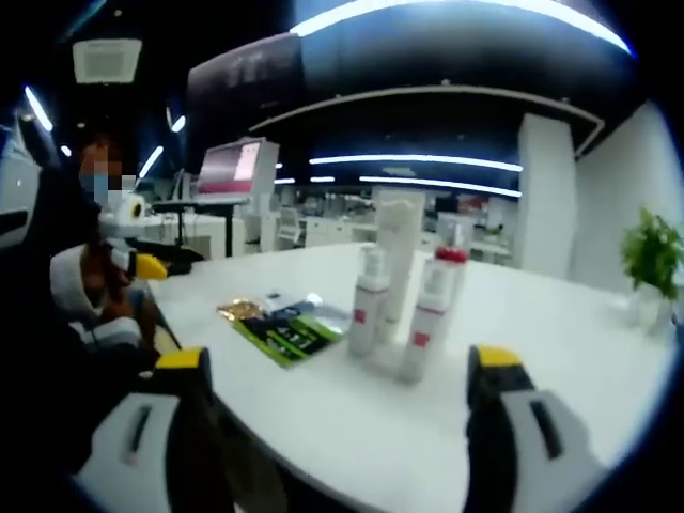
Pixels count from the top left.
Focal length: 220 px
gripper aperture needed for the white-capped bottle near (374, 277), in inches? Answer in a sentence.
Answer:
The white-capped bottle near (374, 277) is roughly 1.2 inches across.
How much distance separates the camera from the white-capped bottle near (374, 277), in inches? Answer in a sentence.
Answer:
Along the camera's viewing axis, the white-capped bottle near (374, 277) is 8.7 inches out.
